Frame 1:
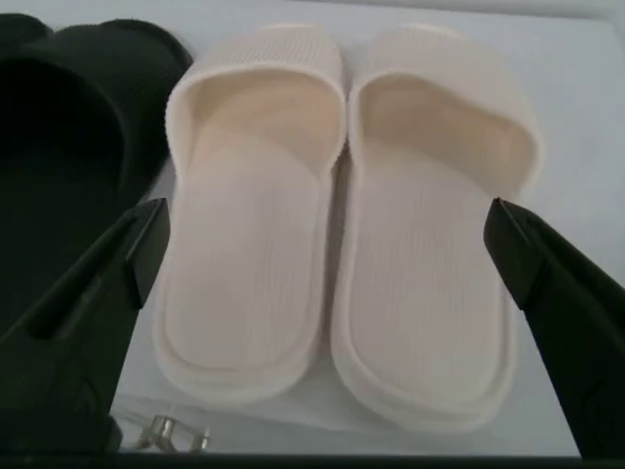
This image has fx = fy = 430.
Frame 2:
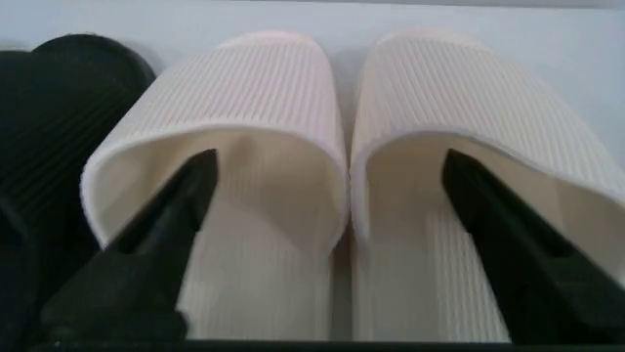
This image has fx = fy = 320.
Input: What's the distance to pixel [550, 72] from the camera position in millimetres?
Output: Roughly 210 mm.
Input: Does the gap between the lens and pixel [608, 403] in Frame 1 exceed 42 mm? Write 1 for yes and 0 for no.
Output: 1
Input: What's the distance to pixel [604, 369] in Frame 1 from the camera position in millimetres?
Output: Roughly 79 mm.
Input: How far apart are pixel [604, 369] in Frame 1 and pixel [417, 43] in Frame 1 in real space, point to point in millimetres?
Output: Roughly 211 mm.
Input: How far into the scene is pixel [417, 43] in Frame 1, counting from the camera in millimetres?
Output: Roughly 242 mm.
